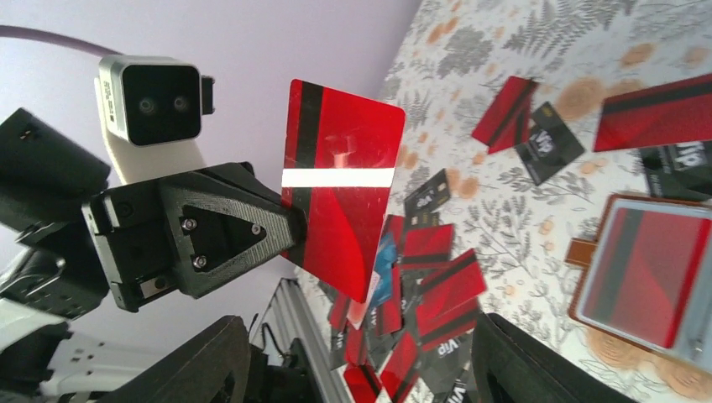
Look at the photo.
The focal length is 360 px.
Estimate the real-world distance between the point at column 586, row 359 and the point at column 379, row 23. A rough figure will do.
Around 0.72 m, point to point.
If you measured from the camera, would the point at column 77, row 197 or the point at column 629, row 67 be closer?
The point at column 77, row 197 is in front.
closest to cam between the point at column 379, row 23 and the point at column 586, row 359?
The point at column 586, row 359 is in front.
